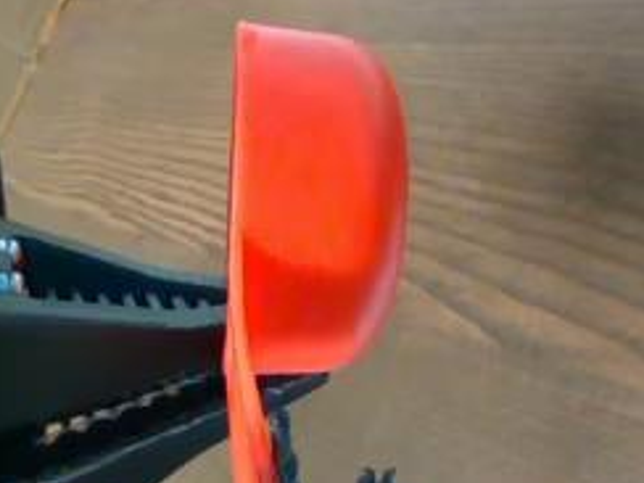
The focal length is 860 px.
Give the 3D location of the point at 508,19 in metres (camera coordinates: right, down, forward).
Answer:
(0.089, -0.108, 0.433)

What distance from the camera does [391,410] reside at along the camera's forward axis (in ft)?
1.28

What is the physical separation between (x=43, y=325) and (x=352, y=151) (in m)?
0.05

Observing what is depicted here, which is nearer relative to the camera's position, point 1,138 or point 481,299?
point 481,299

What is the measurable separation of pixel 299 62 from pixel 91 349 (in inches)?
2.19

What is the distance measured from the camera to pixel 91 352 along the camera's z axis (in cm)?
12.9

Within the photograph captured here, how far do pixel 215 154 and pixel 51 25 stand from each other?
0.36 m

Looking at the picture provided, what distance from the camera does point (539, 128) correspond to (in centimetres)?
39.6

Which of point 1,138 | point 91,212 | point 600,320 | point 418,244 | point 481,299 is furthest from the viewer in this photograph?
point 1,138

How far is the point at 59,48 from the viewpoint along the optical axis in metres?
0.79

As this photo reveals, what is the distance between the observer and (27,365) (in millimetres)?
124

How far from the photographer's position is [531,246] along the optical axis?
1.229ft

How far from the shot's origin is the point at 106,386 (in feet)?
0.44

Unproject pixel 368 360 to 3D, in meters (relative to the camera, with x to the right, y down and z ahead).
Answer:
(0.021, 0.056, 0.408)

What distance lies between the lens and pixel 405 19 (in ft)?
1.58

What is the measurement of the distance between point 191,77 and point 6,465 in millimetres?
499

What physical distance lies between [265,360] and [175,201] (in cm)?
44.6

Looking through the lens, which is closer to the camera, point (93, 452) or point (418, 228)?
point (93, 452)

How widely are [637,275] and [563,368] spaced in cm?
4.4

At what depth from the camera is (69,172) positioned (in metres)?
0.68

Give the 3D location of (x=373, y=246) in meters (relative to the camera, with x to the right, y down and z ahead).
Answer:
(0.007, 0.001, 0.130)

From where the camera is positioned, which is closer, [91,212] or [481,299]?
[481,299]

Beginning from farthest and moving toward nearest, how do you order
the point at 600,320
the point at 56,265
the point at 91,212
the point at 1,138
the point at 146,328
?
the point at 1,138 → the point at 91,212 → the point at 600,320 → the point at 56,265 → the point at 146,328
